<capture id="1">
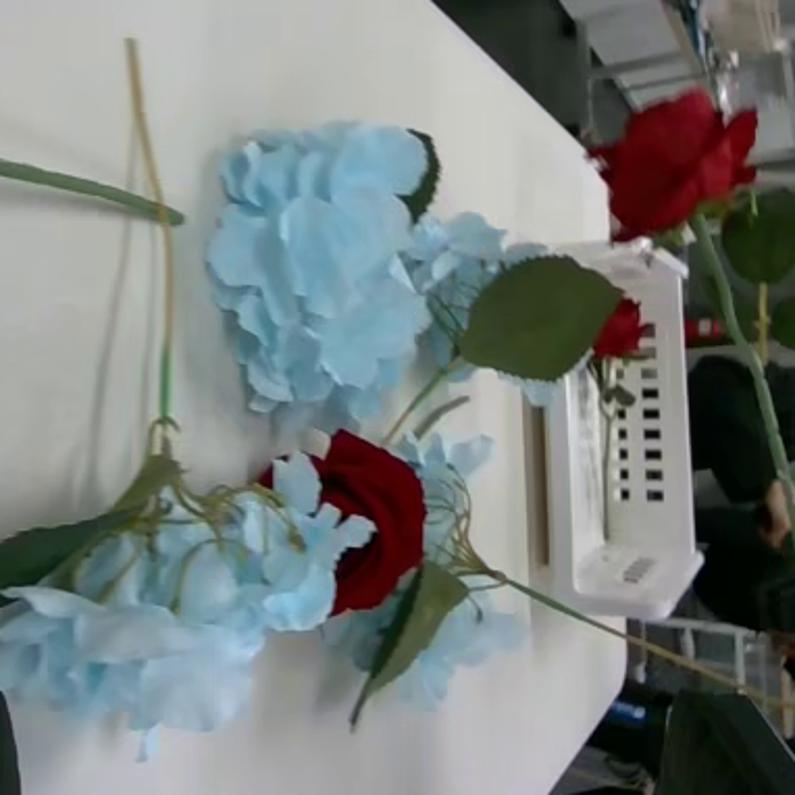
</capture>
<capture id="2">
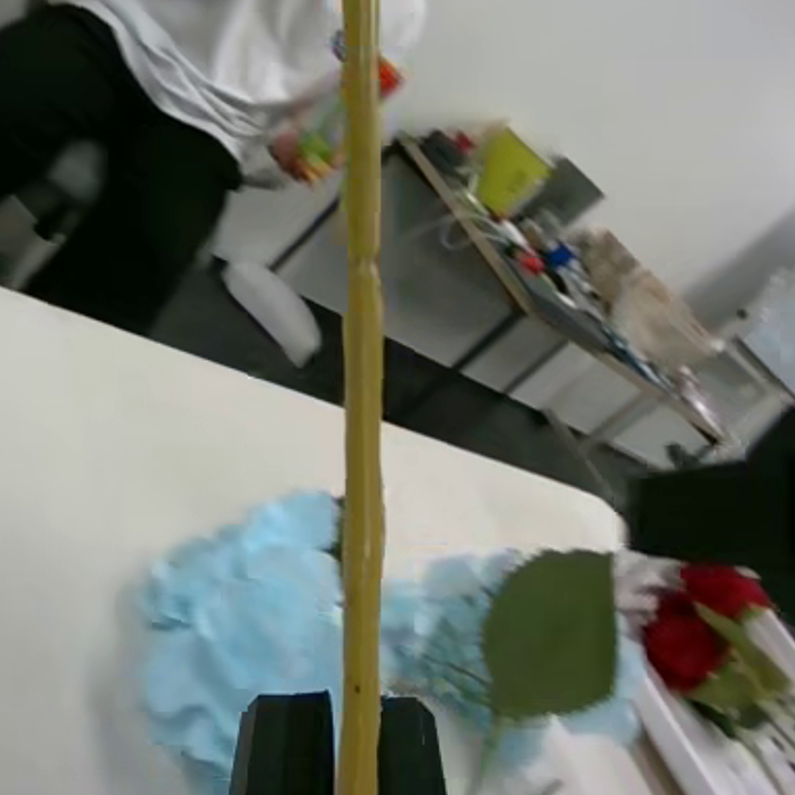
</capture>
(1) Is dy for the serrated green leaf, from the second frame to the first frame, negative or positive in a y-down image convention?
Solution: negative
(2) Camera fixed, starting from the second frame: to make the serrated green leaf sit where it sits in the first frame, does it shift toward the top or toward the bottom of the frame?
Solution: toward the top
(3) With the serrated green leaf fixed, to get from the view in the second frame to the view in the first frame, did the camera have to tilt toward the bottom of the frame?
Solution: yes
